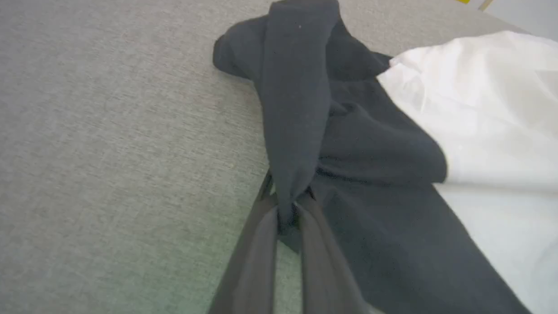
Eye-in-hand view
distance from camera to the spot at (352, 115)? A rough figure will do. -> 149 mm
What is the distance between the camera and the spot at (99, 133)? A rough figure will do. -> 127 mm
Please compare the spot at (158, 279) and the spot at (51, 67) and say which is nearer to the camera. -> The spot at (158, 279)
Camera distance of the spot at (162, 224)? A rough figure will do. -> 114 mm
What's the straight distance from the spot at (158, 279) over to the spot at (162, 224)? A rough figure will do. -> 26 mm
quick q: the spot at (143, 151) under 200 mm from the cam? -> Yes
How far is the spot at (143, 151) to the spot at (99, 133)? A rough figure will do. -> 29 mm
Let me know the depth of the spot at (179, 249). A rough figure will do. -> 111 mm
